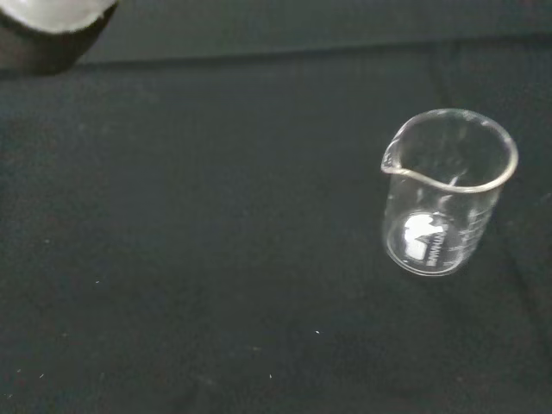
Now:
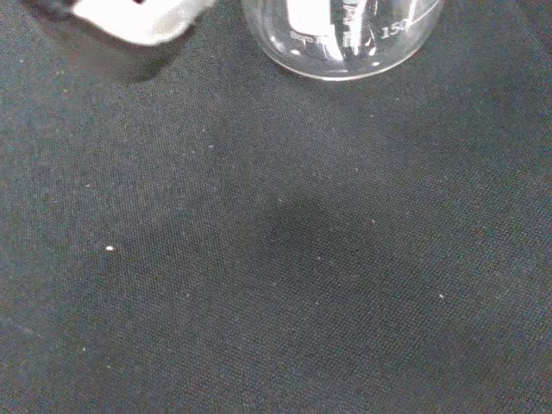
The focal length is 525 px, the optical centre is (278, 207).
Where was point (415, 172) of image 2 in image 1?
[450, 324]
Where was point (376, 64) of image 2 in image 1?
[436, 269]
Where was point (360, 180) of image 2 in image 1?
[424, 324]
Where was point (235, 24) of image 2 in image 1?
[370, 237]
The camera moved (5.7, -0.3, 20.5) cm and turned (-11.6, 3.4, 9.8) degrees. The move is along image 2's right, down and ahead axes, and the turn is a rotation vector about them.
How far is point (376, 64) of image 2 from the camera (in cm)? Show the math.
Match in image 1: (436, 269)
Lens distortion: small
Corrected for the turn = (436, 269) rotated by (11.6, -3.4, -9.8) degrees = (402, 138)
Shift in y = 138 - 64 = 74 px
Pixels from centre = 138 - 207 = -69 px
Depth = (focal length * move down - pixels from centre * move ahead) / shift = (525 * (-0.3) - (-69) * 20.5) / 74 = (-157.5 - (-1414.5)) / 74 = 1257 / 74 = 17.0 cm
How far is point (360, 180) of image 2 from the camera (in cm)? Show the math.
Match in image 1: (424, 324)
Lens distortion: small
Corrected for the turn = (424, 324) rotated by (11.6, -3.4, -9.8) degrees = (397, 193)
Shift in x = 397 - 360 = 37 px
Pixels from centre = 397 - 278 = 119 px
Depth = (focal length * move right - pixels from centre * move ahead) / shift = (525 * 5.7 - 119 * 20.5) / 37 = (2992.5 - 2439.5) / 37 = 553 / 37 = 14.9 cm
